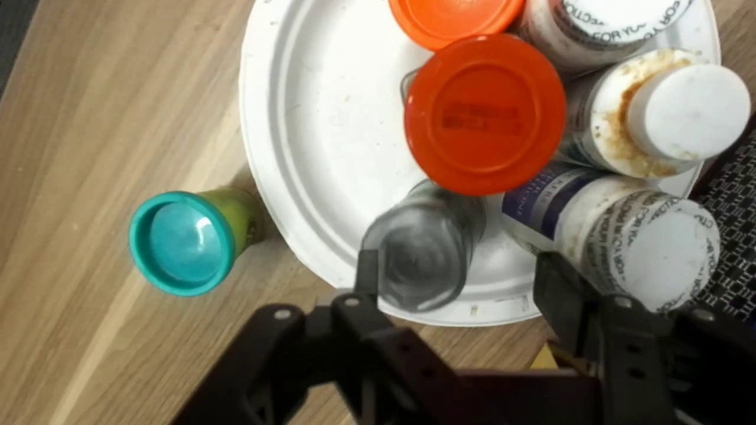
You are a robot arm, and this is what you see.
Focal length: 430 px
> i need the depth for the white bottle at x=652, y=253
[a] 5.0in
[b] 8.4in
a
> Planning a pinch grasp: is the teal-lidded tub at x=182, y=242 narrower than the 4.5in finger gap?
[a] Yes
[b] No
a
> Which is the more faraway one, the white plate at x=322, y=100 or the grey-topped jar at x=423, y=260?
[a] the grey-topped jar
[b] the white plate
b
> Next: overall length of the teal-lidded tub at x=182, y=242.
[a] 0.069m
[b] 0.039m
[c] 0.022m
a
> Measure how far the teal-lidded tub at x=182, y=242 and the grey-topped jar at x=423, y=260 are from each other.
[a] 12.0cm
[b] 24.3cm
a
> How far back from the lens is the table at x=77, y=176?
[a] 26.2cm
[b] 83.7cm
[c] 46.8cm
a
